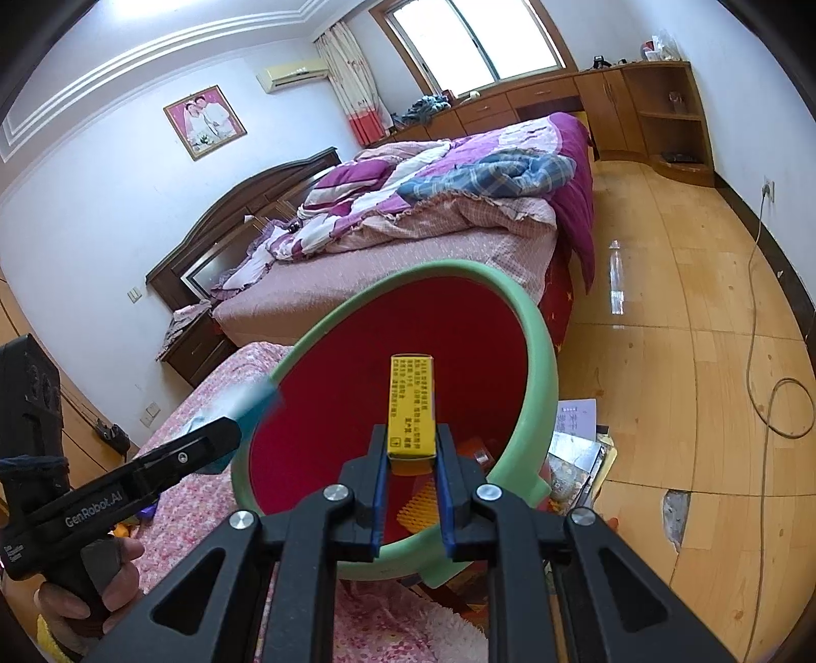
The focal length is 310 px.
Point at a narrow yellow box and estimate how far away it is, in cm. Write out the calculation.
Location: (412, 403)
Endpoints: (388, 408), (434, 408)
Size in the image = 434 - 388 = 46 px
Actual size ≈ 1.7 cm
Distance from the camera = focal length × actual size / size in the image = 310 × 1.7 / 46 = 11.5 cm
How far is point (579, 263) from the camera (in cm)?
74.7
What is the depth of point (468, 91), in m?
2.338
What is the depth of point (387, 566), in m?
0.118
